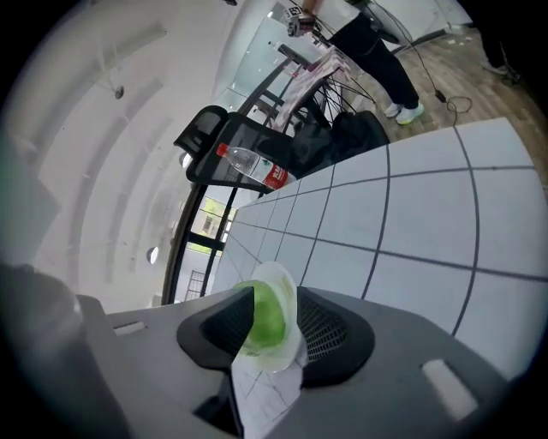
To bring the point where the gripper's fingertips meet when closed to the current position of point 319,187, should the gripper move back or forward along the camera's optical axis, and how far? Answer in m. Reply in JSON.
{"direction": "forward", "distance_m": 0.051}

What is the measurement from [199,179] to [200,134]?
9.64 inches

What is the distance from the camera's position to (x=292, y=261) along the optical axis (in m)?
0.157

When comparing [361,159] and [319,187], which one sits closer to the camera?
[361,159]

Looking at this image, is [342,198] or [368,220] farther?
[342,198]

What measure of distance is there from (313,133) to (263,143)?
0.968 ft

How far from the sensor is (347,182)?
0.401 feet

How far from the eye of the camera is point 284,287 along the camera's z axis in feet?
0.478

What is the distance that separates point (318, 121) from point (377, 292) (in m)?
0.806

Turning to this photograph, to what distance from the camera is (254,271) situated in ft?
0.713

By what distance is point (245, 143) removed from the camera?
0.601 m

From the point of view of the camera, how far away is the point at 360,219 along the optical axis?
0.098 meters

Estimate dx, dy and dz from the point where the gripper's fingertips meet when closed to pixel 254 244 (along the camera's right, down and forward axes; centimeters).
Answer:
(-3.7, -0.3, 17.6)

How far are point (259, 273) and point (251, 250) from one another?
94mm

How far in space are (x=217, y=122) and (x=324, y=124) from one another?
0.581m

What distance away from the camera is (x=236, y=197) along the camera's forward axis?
0.808 m

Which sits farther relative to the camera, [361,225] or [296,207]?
[296,207]

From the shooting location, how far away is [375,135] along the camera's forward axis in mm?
351

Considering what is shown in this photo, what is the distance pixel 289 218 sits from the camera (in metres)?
0.197

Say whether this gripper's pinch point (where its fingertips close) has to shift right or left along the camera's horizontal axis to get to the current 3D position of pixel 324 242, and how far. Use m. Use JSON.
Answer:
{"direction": "right", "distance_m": 0.057}

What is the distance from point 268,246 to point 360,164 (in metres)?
0.182

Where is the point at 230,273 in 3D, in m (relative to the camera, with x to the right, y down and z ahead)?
(-0.137, 0.159, 0.377)

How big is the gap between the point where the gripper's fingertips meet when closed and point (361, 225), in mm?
94

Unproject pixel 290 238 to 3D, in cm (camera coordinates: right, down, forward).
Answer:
(2.2, 2.3, 17.7)

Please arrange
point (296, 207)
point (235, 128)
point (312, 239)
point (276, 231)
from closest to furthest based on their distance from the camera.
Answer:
point (312, 239) < point (296, 207) < point (276, 231) < point (235, 128)

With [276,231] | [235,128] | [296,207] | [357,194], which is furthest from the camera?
[235,128]

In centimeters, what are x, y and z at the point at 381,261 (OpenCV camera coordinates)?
(7.4, 2.8, 7.3)
